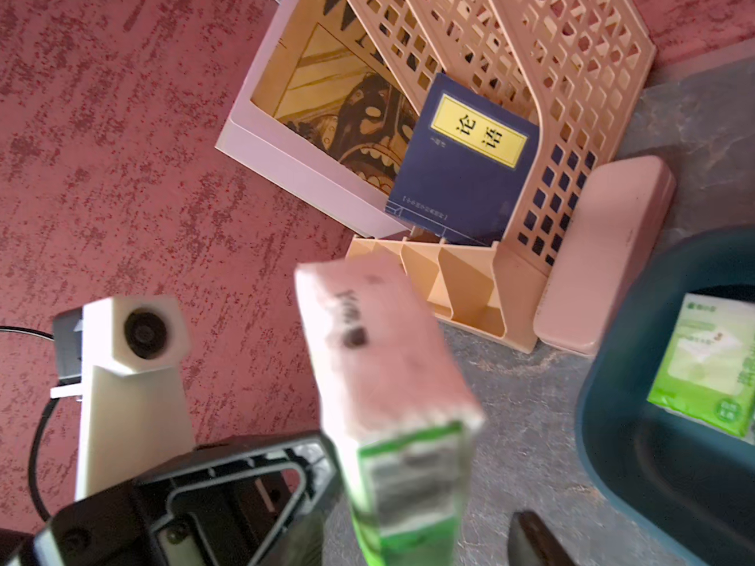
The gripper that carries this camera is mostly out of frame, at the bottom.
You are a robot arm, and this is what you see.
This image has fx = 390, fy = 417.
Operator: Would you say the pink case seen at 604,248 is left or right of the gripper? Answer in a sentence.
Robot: From the hand's current position, the pink case seen at 604,248 is to the right.
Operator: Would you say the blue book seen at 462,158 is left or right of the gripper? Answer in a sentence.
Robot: From the hand's current position, the blue book seen at 462,158 is to the right.
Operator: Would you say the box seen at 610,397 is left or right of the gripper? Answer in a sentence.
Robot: From the hand's current position, the box seen at 610,397 is to the right.
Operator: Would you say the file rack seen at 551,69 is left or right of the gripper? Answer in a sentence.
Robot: From the hand's current position, the file rack seen at 551,69 is to the right.
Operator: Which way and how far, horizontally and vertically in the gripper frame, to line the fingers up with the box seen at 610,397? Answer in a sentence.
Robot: The alignment correction needed for the box seen at 610,397 in gripper coordinates is 13cm right and 7cm down.
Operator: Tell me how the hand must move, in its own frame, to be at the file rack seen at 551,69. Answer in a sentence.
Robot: The fingertips will meet the file rack seen at 551,69 after a gripper-frame move of 12cm right, 12cm up and 32cm forward.
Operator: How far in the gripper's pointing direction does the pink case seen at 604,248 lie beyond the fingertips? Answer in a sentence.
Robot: The along-axis distance from the fingertips to the pink case seen at 604,248 works out to 25cm.
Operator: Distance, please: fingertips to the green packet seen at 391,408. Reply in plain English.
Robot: Straight-line range from the fingertips to the green packet seen at 391,408: 4cm.
